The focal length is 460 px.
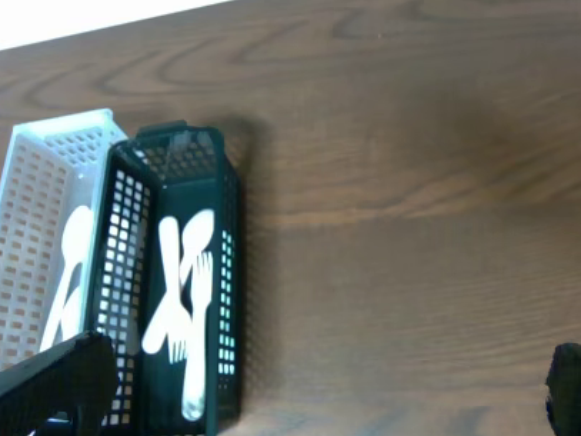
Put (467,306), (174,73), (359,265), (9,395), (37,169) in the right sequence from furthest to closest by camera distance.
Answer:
(174,73), (37,169), (359,265), (467,306), (9,395)

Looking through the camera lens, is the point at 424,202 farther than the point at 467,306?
Yes

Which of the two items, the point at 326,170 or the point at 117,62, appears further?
the point at 117,62

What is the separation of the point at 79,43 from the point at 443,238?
58.3 cm

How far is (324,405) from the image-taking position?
0.426 meters

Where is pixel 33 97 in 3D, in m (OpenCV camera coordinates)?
(-0.358, -0.168, 0.671)

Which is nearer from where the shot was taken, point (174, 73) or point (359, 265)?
point (359, 265)

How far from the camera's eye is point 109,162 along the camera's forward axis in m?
0.477

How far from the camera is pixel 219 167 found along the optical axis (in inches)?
18.02

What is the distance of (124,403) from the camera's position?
1.481 feet

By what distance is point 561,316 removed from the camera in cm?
39.3

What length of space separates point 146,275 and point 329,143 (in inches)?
9.62

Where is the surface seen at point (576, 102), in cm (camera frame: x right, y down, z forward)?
(29.8, -12.1, 45.5)

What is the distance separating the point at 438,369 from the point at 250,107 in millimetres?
360

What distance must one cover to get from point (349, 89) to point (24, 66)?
48.9cm

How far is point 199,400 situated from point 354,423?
14.7 cm

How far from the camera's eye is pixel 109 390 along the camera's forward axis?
3.91 inches

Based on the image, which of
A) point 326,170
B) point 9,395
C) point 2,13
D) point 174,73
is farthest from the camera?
point 2,13

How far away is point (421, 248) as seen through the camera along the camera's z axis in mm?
449

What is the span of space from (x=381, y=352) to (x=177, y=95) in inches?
15.87

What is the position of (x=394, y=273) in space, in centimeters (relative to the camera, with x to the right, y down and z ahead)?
(10.2, 5.4, 44.8)

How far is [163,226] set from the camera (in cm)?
52.8

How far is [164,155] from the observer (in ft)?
1.629
